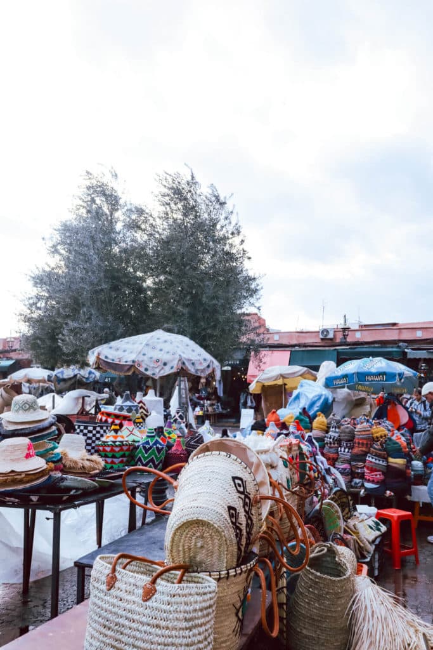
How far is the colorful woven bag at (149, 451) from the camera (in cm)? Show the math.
Endpoints: (156, 428), (156, 469)
Physical size: about 33.0 cm
Size in the image = 469 - 428 = 41 px
Focal length: about 450 px
Depth = focal length * physical size / size in the image = 450 * 33.0 / 41 = 362.2 cm
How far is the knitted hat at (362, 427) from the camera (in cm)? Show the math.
Endpoints: (364, 416), (364, 436)
Physical size: about 22.6 cm
Size in the image = 436 - 416 = 20 px
Depth = focal length * physical size / size in the image = 450 * 22.6 / 20 = 508.5 cm
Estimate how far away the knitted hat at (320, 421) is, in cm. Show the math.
Endpoints: (320, 412), (320, 432)
Physical size: about 26.3 cm
Size in the image = 432 - 412 = 20 px
Depth = focal length * physical size / size in the image = 450 * 26.3 / 20 = 591.8 cm
